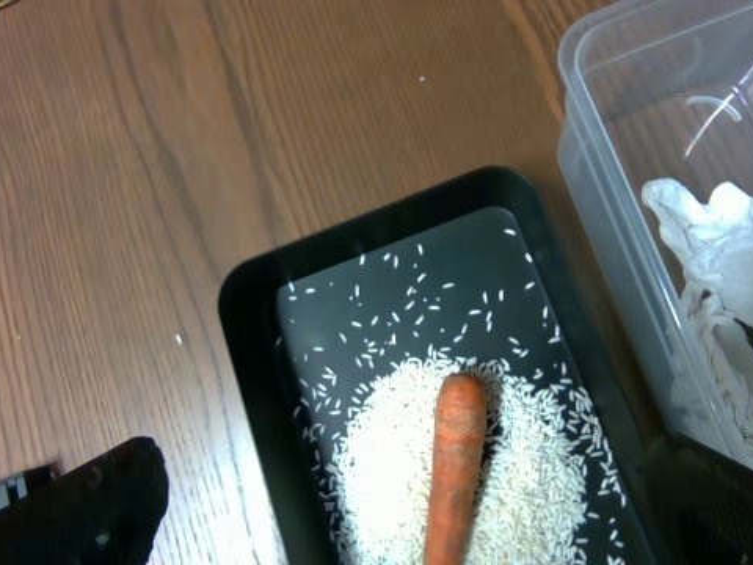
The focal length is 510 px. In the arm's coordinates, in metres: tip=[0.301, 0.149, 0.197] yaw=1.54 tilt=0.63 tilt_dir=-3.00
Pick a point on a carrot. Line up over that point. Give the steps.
Carrot: pixel (461, 410)
Spot straight below the gripper: (440, 402)
Error right in the image ~ 0.011 m
Error up in the image ~ -0.004 m
Image right, in the arm's axes = (cos(yaw), sin(yaw)) = (cos(1.54), sin(1.54)) = (0.031, 1.000)
Image up, in the arm's axes = (-sin(yaw), cos(yaw)) = (-1.000, 0.031)
Move = error right * image right + error up * image up = 0.011 * (0.031, 1.000) + (-0.004) * (-1.000, 0.031) = (0.004, 0.011) m
Target = tip + move = (0.301, 0.149) + (0.004, 0.011) = (0.305, 0.160) m
Length of the move = sqrt(0.004**2 + 0.011**2) = 0.012 m
Lined up to begin with (within 0.02 m)? 0.012 < 0.02, so yes
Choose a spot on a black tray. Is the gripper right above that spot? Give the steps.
Black tray: pixel (451, 218)
Spot straight below the gripper: (440, 402)
Error right in the image ~ 0.005 m
Error up in the image ~ 0.107 m
Image right, in the arm's axes = (cos(yaw), sin(yaw)) = (cos(1.54), sin(1.54)) = (0.031, 1.000)
Image up, in the arm's axes = (-sin(yaw), cos(yaw)) = (-1.000, 0.031)
Move = error right * image right + error up * image up = 0.005 * (0.031, 1.000) + 0.107 * (-1.000, 0.031) = (-0.107, 0.008) m
Target = tip + move = (0.301, 0.149) + (-0.107, 0.008) = (0.194, 0.157) m
Length of the move = sqrt((-0.107)**2 + 0.008**2) = 0.107 m
Lined up (within 0.02 m)? 0.107 >= 0.02, so no
